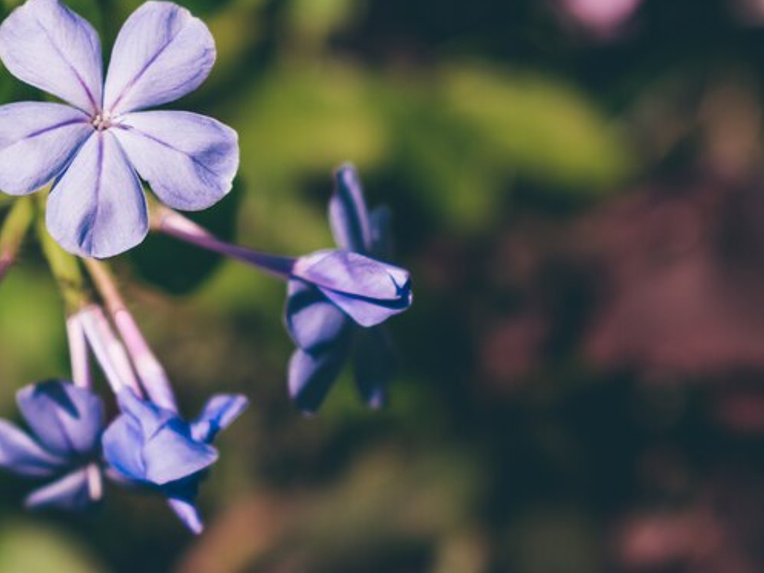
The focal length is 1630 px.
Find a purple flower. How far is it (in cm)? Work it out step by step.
Location: (105, 123)
Endpoints: (0, 59), (231, 179)
Size in pixels = sqrt((231 - 0)^2 + (179 - 59)^2) = 260 px
True size ≈ 2.4 cm
Distance = focal length * true size / size in pixels = 1630 * 2.4 / 260 = 15.0 cm
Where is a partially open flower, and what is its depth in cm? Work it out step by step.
Location: (50, 444)
Endpoints: (17, 393), (99, 498)
Size in pixels = sqrt((99 - 17)^2 + (498 - 393)^2) = 133 px
True size ≈ 1.3 cm
Distance = focal length * true size / size in pixels = 1630 * 1.3 / 133 = 15.9 cm
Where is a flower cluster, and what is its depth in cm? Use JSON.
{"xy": [117, 221], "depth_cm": 14.9}
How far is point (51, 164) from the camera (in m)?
0.15
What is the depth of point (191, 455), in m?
0.15
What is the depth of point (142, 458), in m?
0.15
